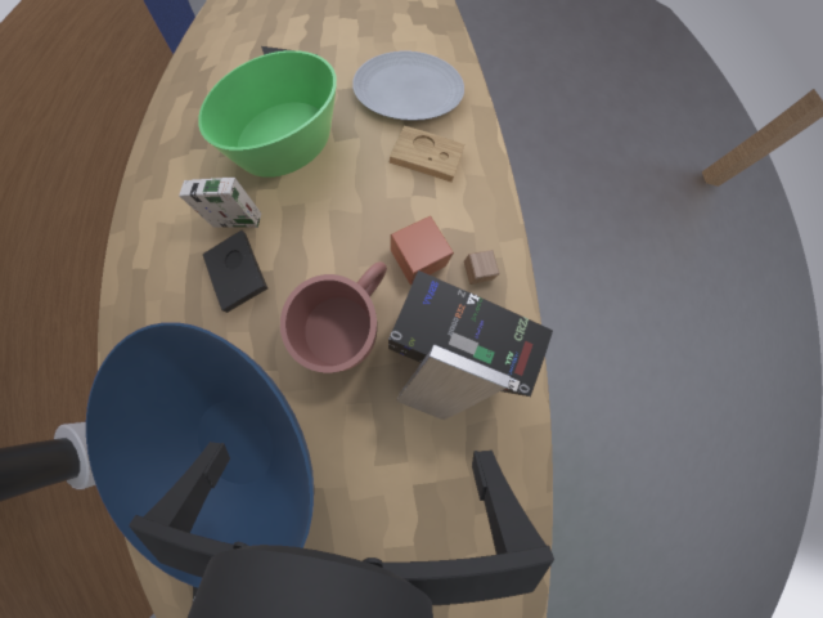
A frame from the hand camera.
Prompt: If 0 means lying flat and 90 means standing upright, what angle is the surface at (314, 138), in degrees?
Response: 78°

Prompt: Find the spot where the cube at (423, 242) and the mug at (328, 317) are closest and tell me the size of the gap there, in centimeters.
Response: 1.7 centimetres

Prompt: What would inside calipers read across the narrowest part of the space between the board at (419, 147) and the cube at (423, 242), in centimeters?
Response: 7.0 centimetres

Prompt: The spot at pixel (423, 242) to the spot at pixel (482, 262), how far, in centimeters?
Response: 6.2 centimetres

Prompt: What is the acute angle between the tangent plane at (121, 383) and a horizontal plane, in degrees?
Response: 69°

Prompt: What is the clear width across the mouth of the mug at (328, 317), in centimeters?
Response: 6.9 centimetres

